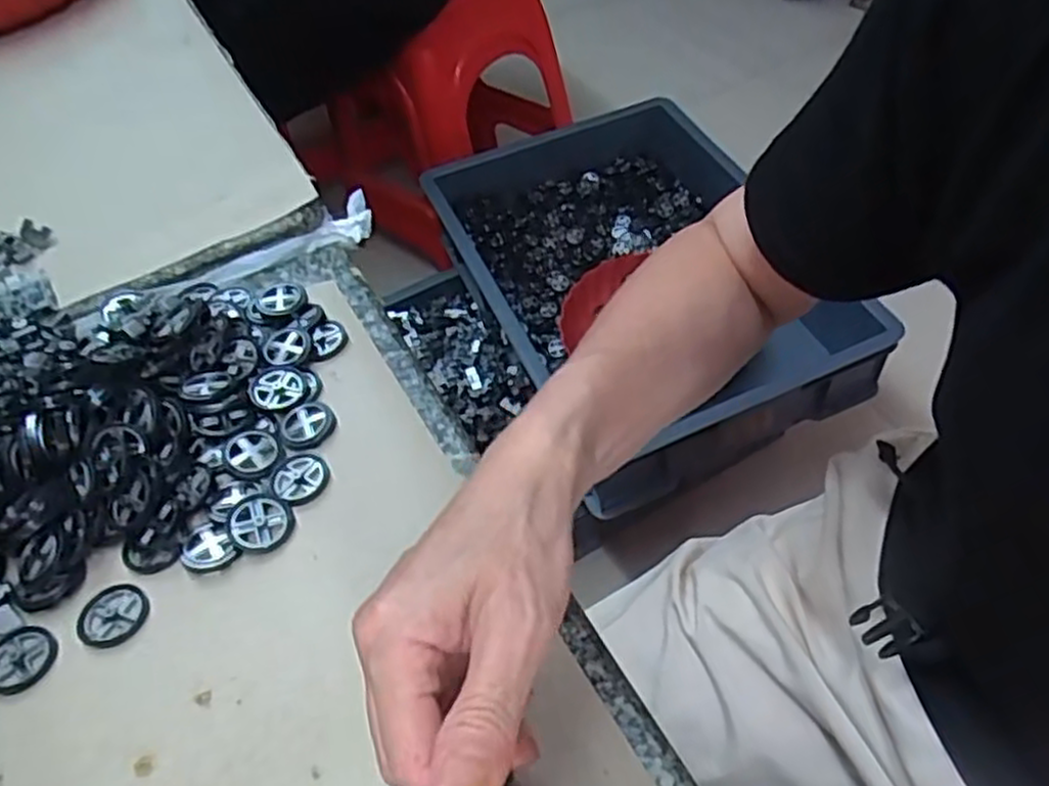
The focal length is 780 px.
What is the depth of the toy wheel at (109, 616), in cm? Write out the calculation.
Opposite edges: (79, 615), (149, 615)
Real size ~ 3.1 cm
Size in pixels = 149 - 79 = 70 px
Distance = focal length * real size / size in pixels = 780 * 3.1 / 70 = 34.5 cm
